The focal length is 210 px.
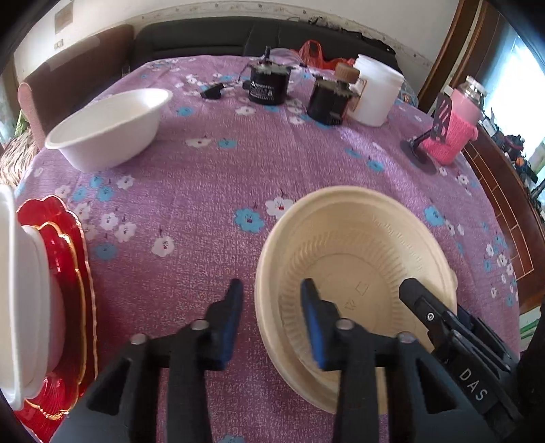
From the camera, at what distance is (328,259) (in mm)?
156

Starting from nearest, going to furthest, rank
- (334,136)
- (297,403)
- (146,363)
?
1. (146,363)
2. (297,403)
3. (334,136)

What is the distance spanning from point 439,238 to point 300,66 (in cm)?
30.6

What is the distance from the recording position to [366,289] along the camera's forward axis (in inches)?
5.85

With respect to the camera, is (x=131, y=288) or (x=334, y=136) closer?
(x=131, y=288)

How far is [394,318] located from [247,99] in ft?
1.08

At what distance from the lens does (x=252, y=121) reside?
237 mm

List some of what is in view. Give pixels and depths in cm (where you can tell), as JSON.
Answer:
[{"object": "pink-sleeved flask", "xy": [459, 125]}, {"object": "cream ribbed bowl", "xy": [358, 273], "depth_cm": 15.4}, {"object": "white tub", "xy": [376, 92], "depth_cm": 23.5}, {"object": "large white bowl", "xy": [20, 299]}, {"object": "black phone stand", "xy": [439, 129], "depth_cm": 22.0}]

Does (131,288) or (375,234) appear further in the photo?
(375,234)

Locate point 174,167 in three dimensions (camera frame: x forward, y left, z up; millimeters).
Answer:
(183, 95, 61)

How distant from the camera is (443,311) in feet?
0.29

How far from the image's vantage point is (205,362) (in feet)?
0.21

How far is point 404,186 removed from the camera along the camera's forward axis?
207 millimetres

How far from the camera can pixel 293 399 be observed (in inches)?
4.01

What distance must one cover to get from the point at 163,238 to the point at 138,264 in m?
0.03

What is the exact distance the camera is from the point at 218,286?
13.6cm

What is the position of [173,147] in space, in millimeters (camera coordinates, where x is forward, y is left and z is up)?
(196, 106, 89)

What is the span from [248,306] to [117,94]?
11.62 inches
